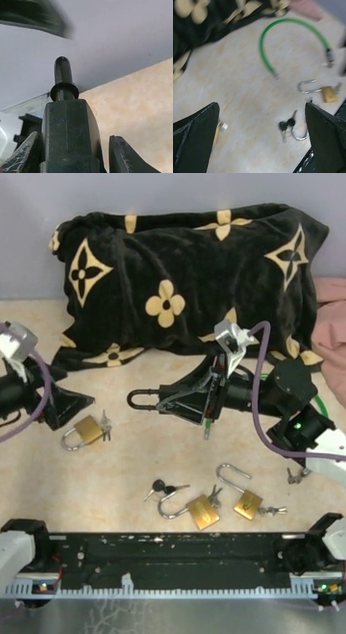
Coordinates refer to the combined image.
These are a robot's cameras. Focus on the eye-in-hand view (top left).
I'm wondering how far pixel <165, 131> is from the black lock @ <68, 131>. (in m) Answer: 0.502 metres
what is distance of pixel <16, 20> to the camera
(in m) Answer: 0.257 metres
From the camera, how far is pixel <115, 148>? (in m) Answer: 0.123 metres
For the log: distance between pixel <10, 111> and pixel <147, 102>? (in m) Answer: 0.388 metres
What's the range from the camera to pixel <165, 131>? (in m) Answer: 0.586 metres
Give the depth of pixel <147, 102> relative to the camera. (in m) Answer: 0.667 metres
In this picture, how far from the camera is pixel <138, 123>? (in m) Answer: 0.631 metres
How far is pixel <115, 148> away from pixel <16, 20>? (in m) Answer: 0.169 metres
